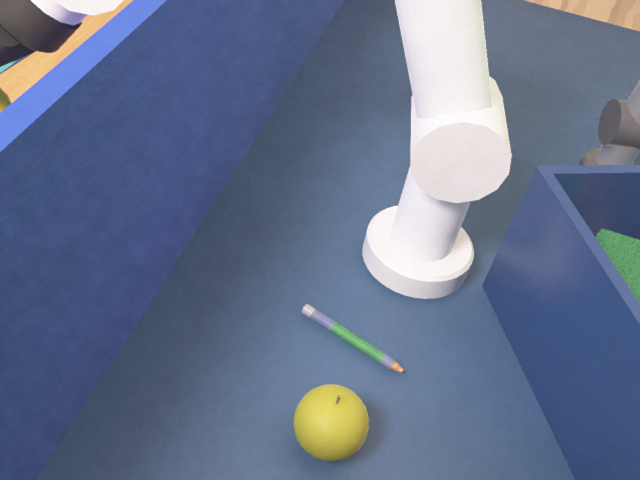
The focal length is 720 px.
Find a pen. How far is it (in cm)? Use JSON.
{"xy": [352, 338], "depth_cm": 70.1}
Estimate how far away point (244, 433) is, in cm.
62.0
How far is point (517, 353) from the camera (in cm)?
72.6
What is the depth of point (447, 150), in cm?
64.2
